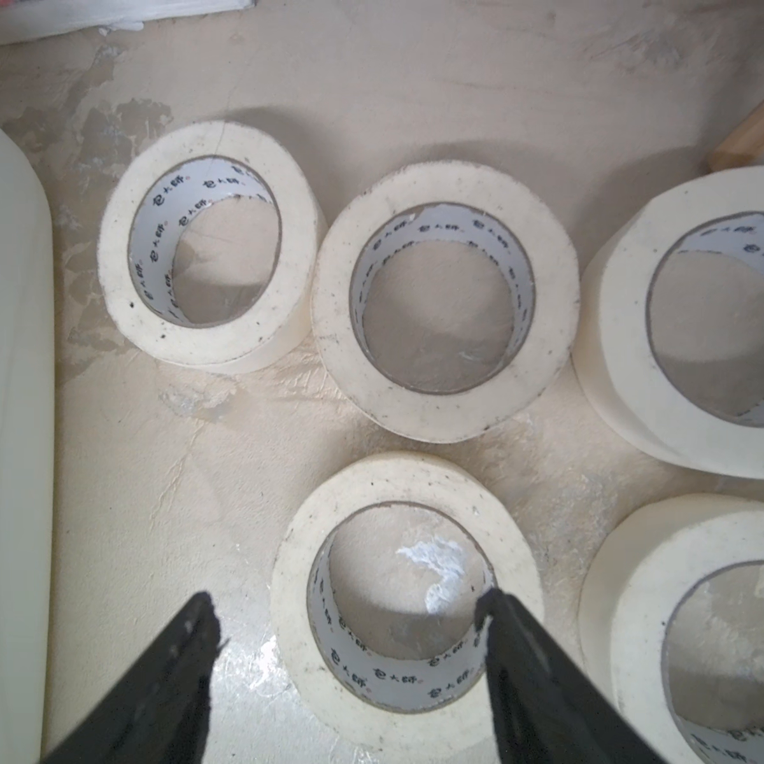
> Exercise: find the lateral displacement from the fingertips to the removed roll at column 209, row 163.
left by 7.4 centimeters
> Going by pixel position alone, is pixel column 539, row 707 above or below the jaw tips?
below
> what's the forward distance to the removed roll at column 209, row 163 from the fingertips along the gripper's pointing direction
17.6 centimeters
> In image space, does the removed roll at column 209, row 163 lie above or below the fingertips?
above
